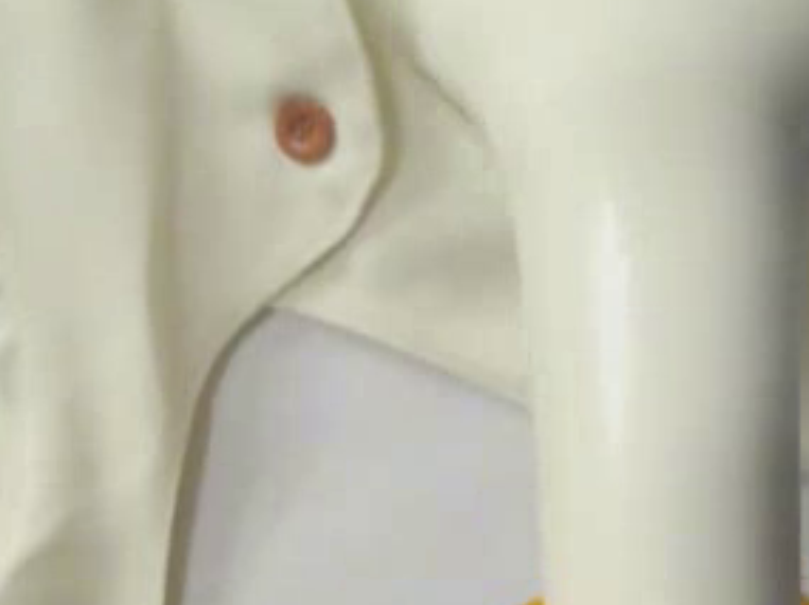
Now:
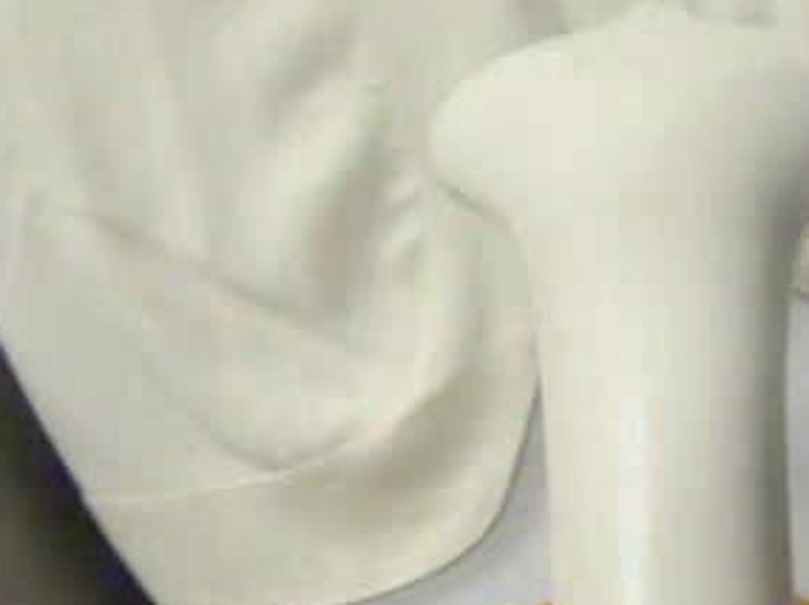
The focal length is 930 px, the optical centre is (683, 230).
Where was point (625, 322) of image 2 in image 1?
moved
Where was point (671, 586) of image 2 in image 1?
moved
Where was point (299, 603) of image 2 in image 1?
out of view
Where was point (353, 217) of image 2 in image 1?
out of view
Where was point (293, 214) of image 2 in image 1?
out of view
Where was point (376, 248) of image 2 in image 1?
out of view
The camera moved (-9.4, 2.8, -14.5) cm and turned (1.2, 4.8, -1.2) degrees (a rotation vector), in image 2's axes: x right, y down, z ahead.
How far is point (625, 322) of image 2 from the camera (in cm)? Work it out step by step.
In image 1: it moved, so can't triangulate
Estimated depth ~ 12.1 cm
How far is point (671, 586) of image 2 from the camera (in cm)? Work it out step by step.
In image 1: it moved, so can't triangulate
Estimated depth ~ 10.9 cm
